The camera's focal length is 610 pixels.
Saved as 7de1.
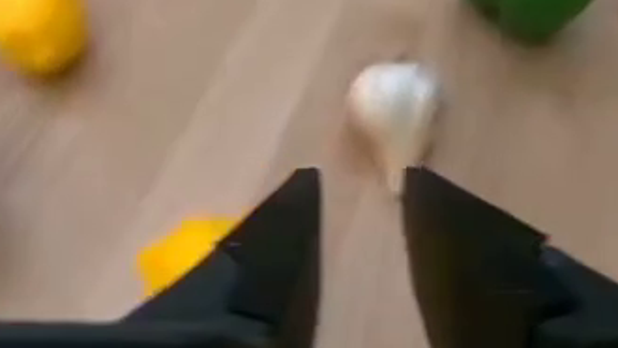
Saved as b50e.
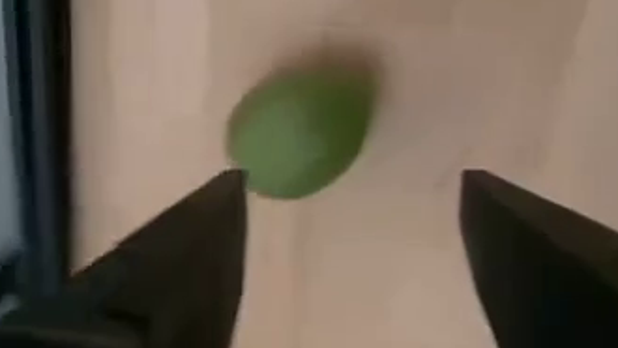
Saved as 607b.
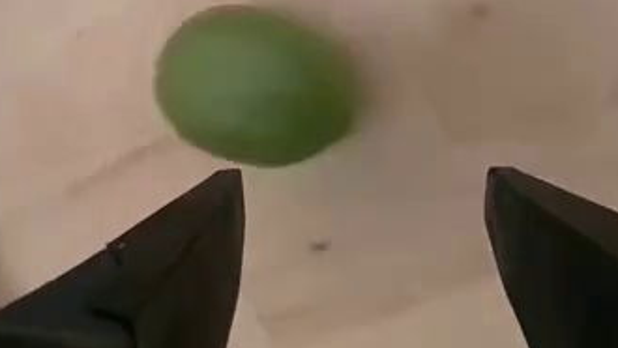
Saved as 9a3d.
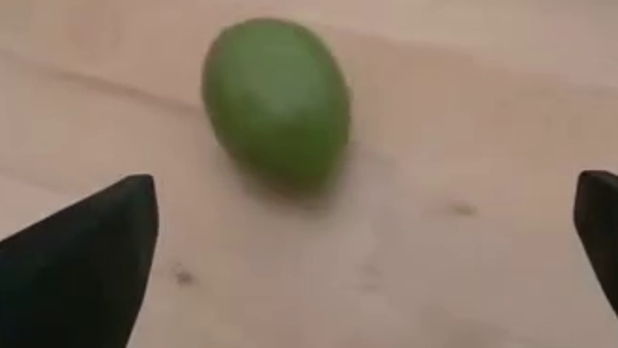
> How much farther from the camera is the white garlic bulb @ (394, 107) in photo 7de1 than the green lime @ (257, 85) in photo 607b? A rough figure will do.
5 inches
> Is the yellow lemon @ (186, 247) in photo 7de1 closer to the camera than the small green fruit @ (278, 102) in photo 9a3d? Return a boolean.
False
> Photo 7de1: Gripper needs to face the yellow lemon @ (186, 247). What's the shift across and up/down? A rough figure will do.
Left: 2 inches; down: 3 inches
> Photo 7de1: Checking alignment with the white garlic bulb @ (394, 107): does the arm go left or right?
Right
